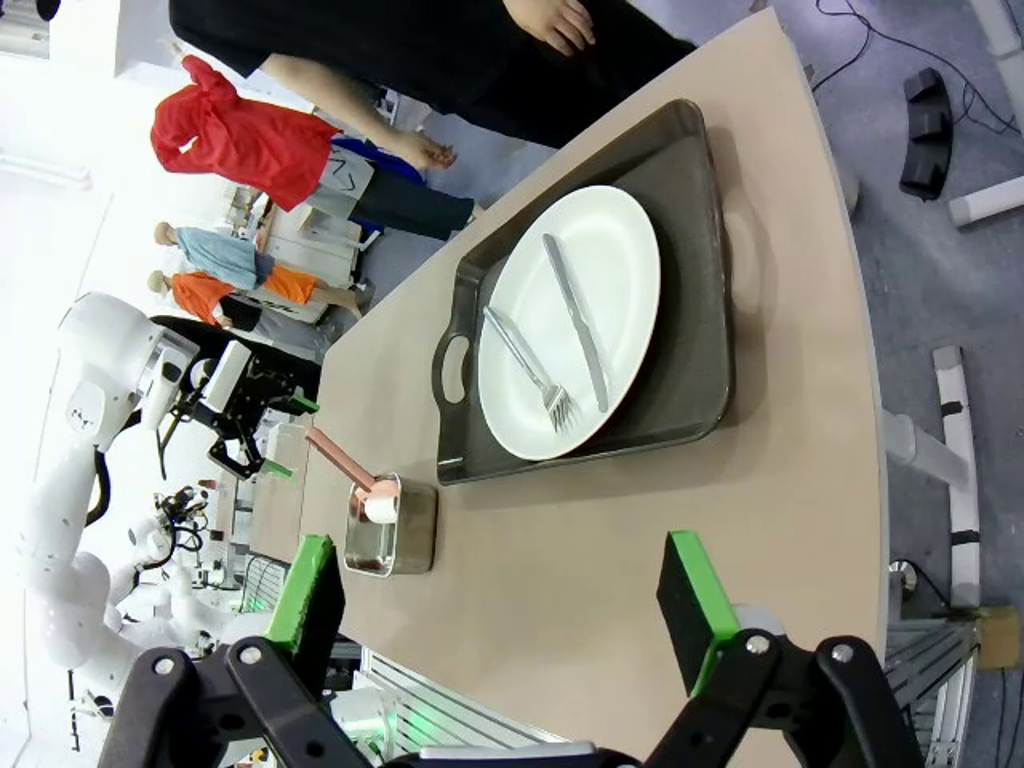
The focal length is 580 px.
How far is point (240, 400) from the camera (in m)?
0.617
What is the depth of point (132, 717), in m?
0.070
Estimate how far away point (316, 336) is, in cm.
506.6
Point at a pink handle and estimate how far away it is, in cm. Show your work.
Pixel: (314, 436)
Opposite edges: (307, 430), (372, 487)
Apparent size = √((372 − 307)² + (487 − 430)²) = 86 px
Physical size ≈ 10.9 cm
Distance from the camera = focal length × physical size / apparent size = 580 × 10.9 / 86 = 73.5 cm
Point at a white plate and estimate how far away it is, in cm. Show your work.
Pixel: (602, 231)
Opposite edges: (516, 455), (622, 191)
Apparent size = √((622 − 516)² + (455 − 191)²) = 284 px
Physical size ≈ 25.5 cm
Distance from the camera = focal length × physical size / apparent size = 580 × 25.5 / 284 = 52.1 cm
